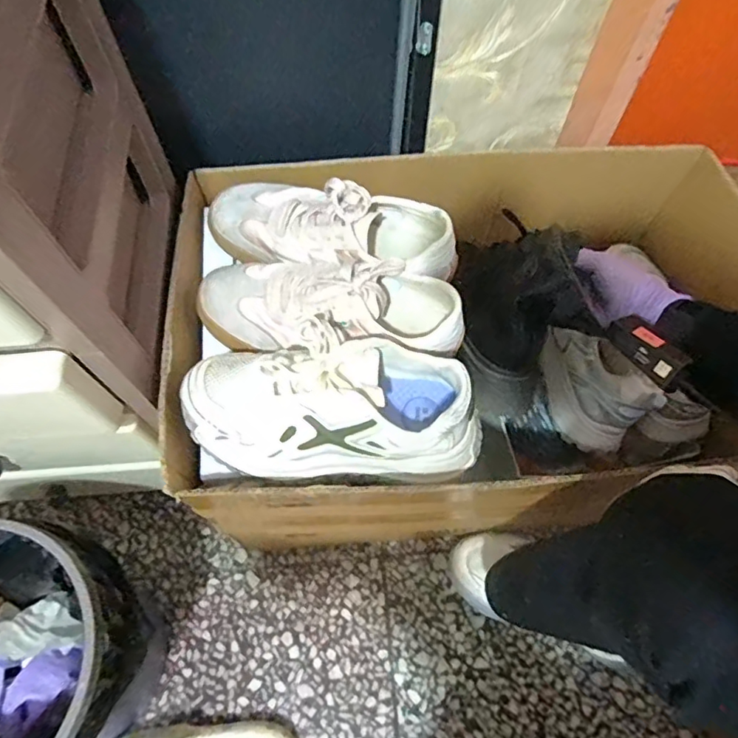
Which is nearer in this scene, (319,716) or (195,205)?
(195,205)

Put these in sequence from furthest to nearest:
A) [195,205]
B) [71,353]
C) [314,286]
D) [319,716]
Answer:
[319,716] → [195,205] → [314,286] → [71,353]

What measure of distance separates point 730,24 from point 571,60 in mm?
632

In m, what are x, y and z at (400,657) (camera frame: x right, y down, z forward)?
(0.038, 0.346, 0.679)

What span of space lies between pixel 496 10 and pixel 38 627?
0.73 m

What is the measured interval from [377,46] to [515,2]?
5.08 inches

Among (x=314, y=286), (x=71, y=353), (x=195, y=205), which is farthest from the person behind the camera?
(x=195, y=205)

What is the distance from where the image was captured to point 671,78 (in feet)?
3.47

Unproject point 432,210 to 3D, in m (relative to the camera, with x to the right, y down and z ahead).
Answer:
(0.061, -0.151, 0.530)

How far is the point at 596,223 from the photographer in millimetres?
661

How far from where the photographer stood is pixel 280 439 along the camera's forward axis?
452 mm

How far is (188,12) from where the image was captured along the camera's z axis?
0.50 m

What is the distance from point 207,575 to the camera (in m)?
0.72

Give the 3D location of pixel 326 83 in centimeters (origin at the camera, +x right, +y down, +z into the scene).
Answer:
(-4.3, -28.6, 55.5)

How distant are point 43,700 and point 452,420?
475 mm

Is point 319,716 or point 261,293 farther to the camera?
point 319,716

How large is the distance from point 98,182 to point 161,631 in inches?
20.89

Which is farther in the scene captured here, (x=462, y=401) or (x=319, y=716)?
(x=319, y=716)

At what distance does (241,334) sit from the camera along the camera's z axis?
52.1 cm

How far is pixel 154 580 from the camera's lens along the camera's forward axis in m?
0.72

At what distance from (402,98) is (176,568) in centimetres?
61.6

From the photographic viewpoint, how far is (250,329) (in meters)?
0.52

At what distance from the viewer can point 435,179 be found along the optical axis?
61.4 cm
